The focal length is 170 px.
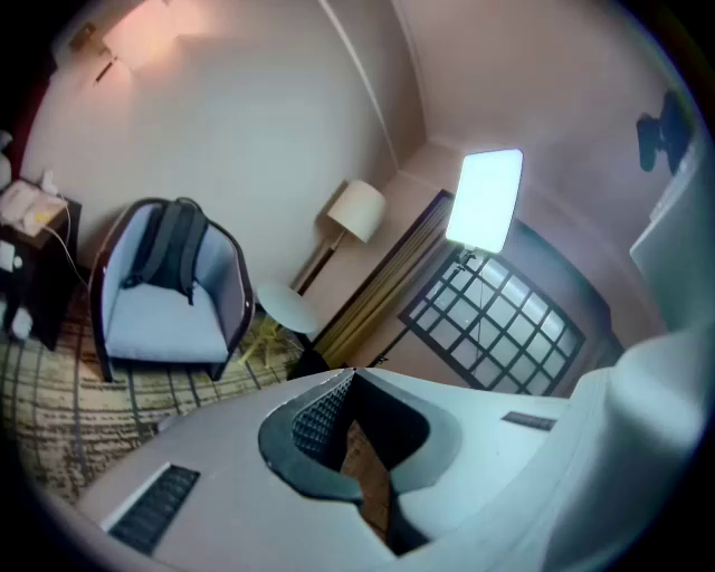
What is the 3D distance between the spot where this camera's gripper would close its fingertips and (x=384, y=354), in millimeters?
1642

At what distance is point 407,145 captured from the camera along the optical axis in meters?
1.444

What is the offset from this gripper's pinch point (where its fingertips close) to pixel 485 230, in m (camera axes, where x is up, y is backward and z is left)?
(0.261, -0.439, -0.522)

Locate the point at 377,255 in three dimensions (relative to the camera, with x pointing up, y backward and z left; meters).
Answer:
(0.278, -1.657, -0.258)

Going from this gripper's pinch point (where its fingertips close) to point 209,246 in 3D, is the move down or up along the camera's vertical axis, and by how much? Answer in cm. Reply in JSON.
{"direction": "up", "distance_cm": 25.3}

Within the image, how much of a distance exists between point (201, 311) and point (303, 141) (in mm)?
1239

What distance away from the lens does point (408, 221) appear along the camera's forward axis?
157.7 cm

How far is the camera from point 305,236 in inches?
58.43

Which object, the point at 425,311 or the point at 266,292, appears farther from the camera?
the point at 425,311

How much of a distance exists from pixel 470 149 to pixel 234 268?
2.301 meters

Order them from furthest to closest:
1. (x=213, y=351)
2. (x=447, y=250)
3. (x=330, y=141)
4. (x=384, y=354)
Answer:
(x=384, y=354) > (x=447, y=250) > (x=330, y=141) > (x=213, y=351)

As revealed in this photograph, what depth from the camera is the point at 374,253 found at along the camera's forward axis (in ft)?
5.473

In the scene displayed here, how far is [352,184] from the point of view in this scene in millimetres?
1312

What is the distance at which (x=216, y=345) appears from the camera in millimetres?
697

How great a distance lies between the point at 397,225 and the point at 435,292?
0.753 metres

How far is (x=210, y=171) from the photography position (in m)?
0.706

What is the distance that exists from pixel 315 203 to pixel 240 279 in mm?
887

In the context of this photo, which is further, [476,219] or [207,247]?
[207,247]

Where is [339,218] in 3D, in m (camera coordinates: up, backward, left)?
(0.525, -1.315, 0.097)

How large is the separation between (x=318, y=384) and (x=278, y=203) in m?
1.334

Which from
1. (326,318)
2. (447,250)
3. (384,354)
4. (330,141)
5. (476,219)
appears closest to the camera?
(476,219)

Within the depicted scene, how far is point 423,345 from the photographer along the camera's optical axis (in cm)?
145.2

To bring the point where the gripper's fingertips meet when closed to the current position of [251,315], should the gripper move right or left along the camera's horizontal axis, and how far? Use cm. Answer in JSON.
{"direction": "left", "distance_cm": 50.2}

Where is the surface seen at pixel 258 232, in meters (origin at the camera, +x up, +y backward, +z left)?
(0.386, -1.177, 0.708)

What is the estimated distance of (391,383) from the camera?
0.084 meters

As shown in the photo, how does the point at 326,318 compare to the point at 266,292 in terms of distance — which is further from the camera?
the point at 326,318

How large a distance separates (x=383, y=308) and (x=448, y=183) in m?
1.388
